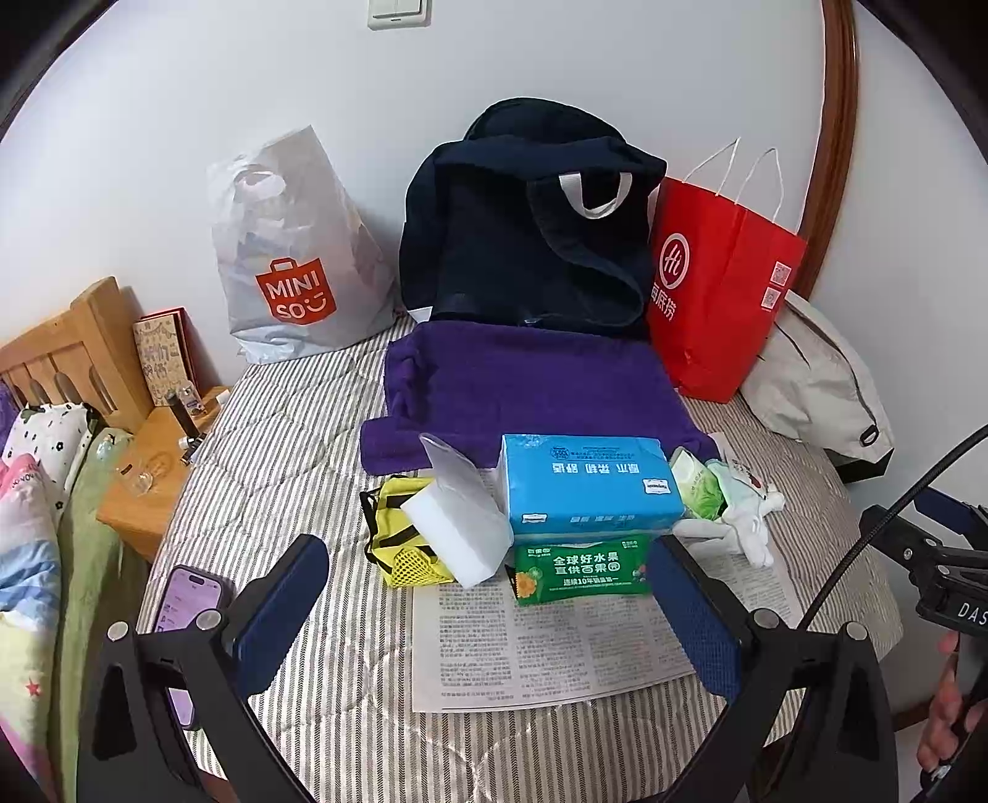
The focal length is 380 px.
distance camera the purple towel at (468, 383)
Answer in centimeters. 46.5 centimeters
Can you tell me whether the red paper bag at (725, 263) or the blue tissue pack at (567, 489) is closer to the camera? The blue tissue pack
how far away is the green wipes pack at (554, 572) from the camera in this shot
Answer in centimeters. 29.5 centimeters
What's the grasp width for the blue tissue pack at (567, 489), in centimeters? 9.4 centimeters
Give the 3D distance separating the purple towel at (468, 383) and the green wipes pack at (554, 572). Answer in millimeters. 257 millimeters
